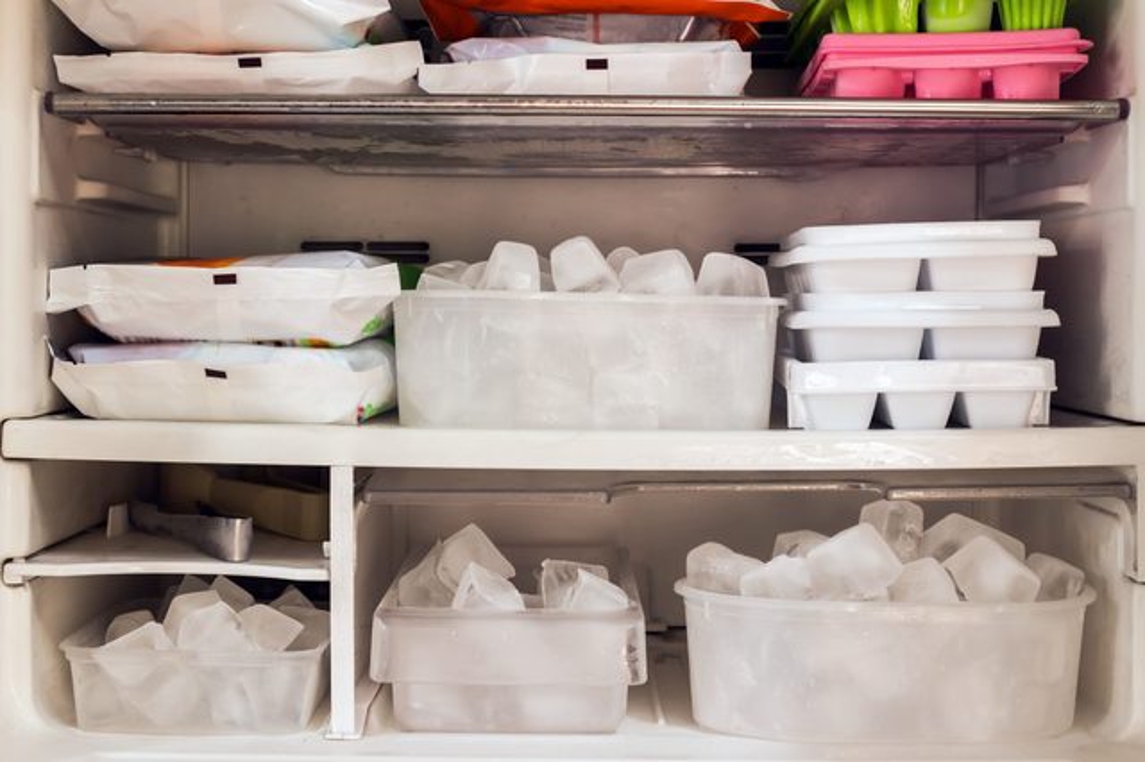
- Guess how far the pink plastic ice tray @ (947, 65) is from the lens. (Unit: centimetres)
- 106.4 cm
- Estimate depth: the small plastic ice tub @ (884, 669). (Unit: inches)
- 40.3 in
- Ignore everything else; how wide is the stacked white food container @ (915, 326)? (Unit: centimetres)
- 17.1 cm
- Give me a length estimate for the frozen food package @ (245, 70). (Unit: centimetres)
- 22.7 cm
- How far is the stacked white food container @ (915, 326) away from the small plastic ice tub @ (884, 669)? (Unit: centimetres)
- 21.3 cm
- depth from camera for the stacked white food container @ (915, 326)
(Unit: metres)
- 1.056 m
